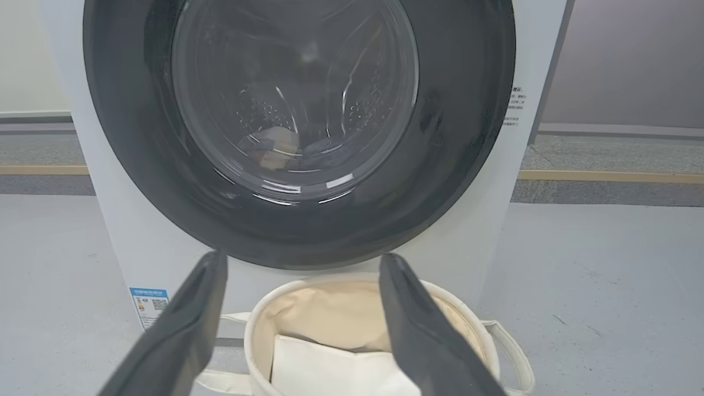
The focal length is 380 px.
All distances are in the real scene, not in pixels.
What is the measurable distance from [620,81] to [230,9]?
1.42 meters

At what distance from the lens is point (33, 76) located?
1.41 m

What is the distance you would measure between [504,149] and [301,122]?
0.874 feet

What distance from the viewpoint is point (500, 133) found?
489 mm

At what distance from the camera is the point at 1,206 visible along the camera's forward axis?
3.840 ft

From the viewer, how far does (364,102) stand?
50.4 cm

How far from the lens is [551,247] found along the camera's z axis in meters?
1.02

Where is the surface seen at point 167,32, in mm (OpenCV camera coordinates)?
(-210, -190, 424)

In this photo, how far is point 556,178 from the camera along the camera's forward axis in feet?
4.03

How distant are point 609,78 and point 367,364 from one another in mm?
1334

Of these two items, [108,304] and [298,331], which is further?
[108,304]

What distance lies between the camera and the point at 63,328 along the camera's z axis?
72.6 centimetres

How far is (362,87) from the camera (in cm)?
49.2

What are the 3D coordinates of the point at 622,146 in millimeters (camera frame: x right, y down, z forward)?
(891, -170, 1327)

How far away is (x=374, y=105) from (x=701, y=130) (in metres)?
1.53

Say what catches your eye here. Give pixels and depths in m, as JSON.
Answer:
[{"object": "clothes", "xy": [286, 149], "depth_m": 0.563}]

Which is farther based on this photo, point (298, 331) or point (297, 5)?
point (298, 331)

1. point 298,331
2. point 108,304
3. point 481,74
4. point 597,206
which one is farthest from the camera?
point 597,206
